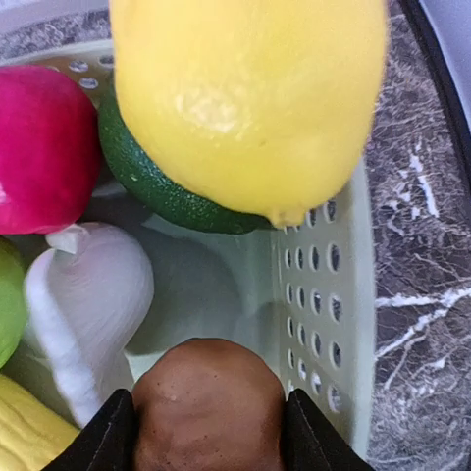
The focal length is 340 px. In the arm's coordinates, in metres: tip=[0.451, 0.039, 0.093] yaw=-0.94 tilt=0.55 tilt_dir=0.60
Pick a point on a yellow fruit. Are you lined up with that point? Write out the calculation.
Yellow fruit: at (247, 97)
Spot straight below the gripper: (210, 406)
Offset right in the picture ≈ 0.006 m
Offset up in the picture ≈ 0.070 m
Picture right, in the arm's axes = (cos(yaw), sin(yaw)) = (cos(-0.94), sin(-0.94)) = (0.590, -0.808)
Picture up, in the arm's axes = (-sin(yaw), cos(yaw)) = (0.808, 0.590)
Move = offset right · picture right + offset up · picture up = 0.006 · (0.590, -0.808) + 0.070 · (0.808, 0.590) = (0.060, 0.036) m
Goal = tip + move = (0.451, 0.039) + (0.060, 0.036) = (0.511, 0.075) m
Distance to move = √(0.060² + 0.036²) = 0.070 m
Lined up (within 0.02 m)? 0.070 ≥ 0.02, so no
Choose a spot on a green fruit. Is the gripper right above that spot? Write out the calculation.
Green fruit: at (180, 206)
Spot straight below the gripper: (210, 406)
Offset right in the picture ≈ -0.009 m
Offset up in the picture ≈ 0.064 m
Picture right, in the arm's axes = (cos(yaw), sin(yaw)) = (cos(-0.94), sin(-0.94)) = (0.590, -0.808)
Picture up, in the arm's axes = (-sin(yaw), cos(yaw)) = (0.808, 0.590)
Move = offset right · picture right + offset up · picture up = -0.009 · (0.590, -0.808) + 0.064 · (0.808, 0.590) = (0.046, 0.045) m
Goal = tip + move = (0.451, 0.039) + (0.046, 0.045) = (0.497, 0.084) m
Distance to move = √(0.046² + 0.045²) = 0.064 m
Lined up (within 0.02 m)? 0.064 ≥ 0.02, so no
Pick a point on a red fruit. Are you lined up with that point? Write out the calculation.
Red fruit: at (18, 154)
Spot straight below the gripper: (210, 406)
Offset right in the picture ≈ -0.063 m
Offset up in the picture ≈ 0.080 m
Picture right, in the arm's axes = (cos(yaw), sin(yaw)) = (cos(-0.94), sin(-0.94)) = (0.590, -0.808)
Picture up, in the arm's axes = (-sin(yaw), cos(yaw)) = (0.808, 0.590)
Move = offset right · picture right + offset up · picture up = -0.063 · (0.590, -0.808) + 0.080 · (0.808, 0.590) = (0.027, 0.098) m
Goal = tip + move = (0.451, 0.039) + (0.027, 0.098) = (0.478, 0.137) m
Distance to move = √(0.027² + 0.098²) = 0.102 m
Lined up (within 0.02 m)? 0.102 ≥ 0.02, so no
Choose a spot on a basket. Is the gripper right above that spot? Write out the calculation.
Basket: at (288, 293)
Spot straight below the gripper: (210, 406)
Offset right in the picture ≈ 0.035 m
Offset up in the picture ≈ 0.031 m
Picture right, in the arm's axes = (cos(yaw), sin(yaw)) = (cos(-0.94), sin(-0.94)) = (0.590, -0.808)
Picture up, in the arm's axes = (-sin(yaw), cos(yaw)) = (0.808, 0.590)
Move = offset right · picture right + offset up · picture up = 0.035 · (0.590, -0.808) + 0.031 · (0.808, 0.590) = (0.046, -0.010) m
Goal = tip + move = (0.451, 0.039) + (0.046, -0.010) = (0.497, 0.029) m
Distance to move = √(0.046² + (-0.010)²) = 0.047 m
Lined up (within 0.02 m)? 0.047 ≥ 0.02, so no
